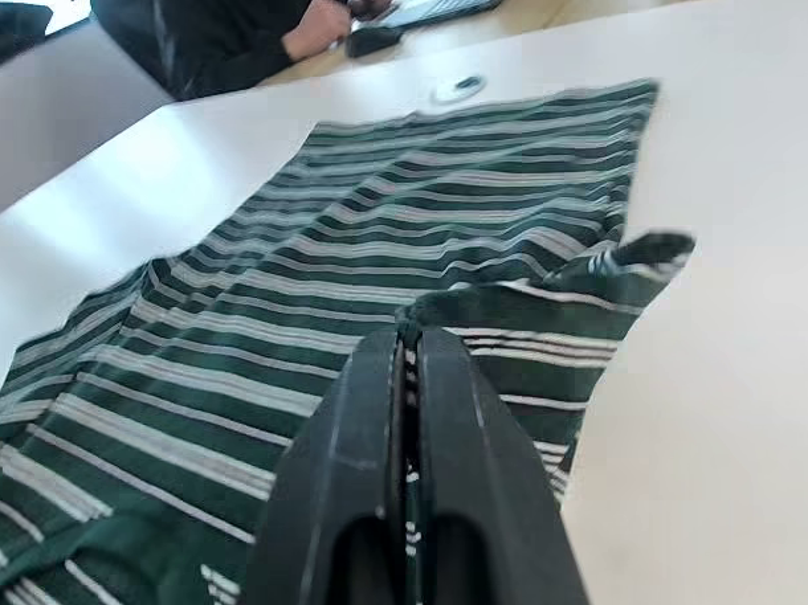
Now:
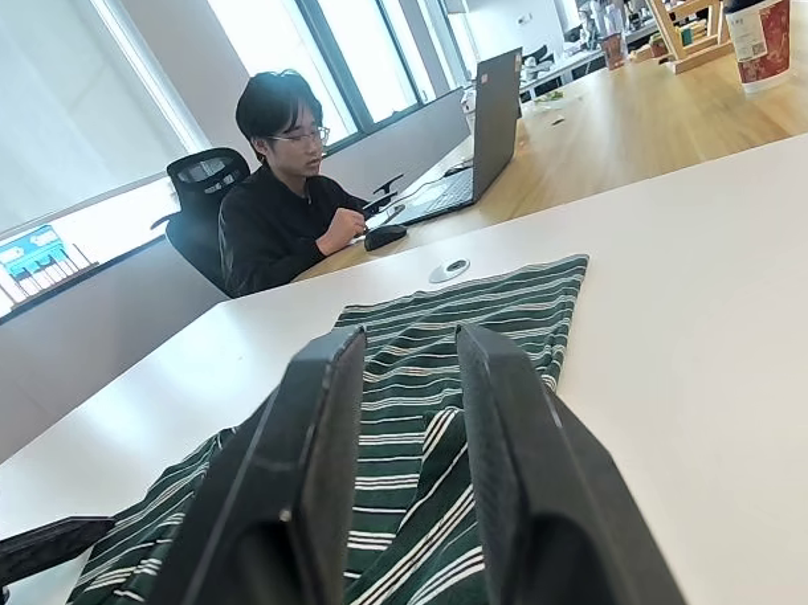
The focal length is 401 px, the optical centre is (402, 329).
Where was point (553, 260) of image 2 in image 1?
[607, 84]
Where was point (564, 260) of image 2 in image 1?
[624, 85]
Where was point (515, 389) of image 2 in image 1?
on the gripper
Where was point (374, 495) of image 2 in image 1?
hidden
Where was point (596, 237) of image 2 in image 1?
[667, 60]
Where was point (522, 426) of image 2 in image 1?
on the gripper
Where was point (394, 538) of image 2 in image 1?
hidden
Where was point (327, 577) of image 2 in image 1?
on the gripper
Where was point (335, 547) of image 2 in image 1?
on the gripper
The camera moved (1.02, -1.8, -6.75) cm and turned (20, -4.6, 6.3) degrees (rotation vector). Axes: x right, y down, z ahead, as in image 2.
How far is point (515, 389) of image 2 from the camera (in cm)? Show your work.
In image 1: it moves with the camera, so can't triangulate
Estimated depth ~ 6.9 cm
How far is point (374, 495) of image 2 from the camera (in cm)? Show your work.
In image 1: hidden, so can't triangulate
Estimated depth ~ 24.7 cm
